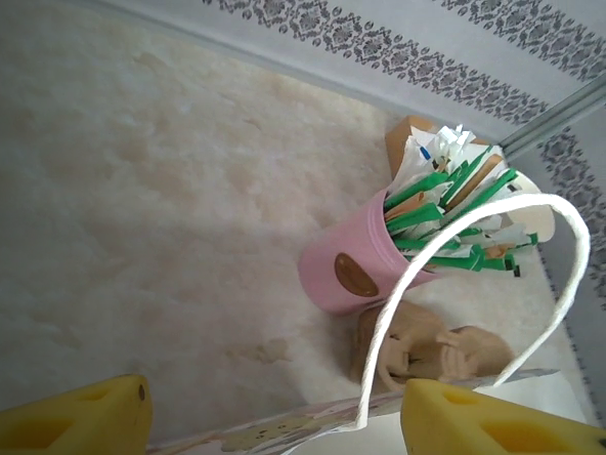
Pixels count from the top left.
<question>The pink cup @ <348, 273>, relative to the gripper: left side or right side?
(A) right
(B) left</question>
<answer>A</answer>
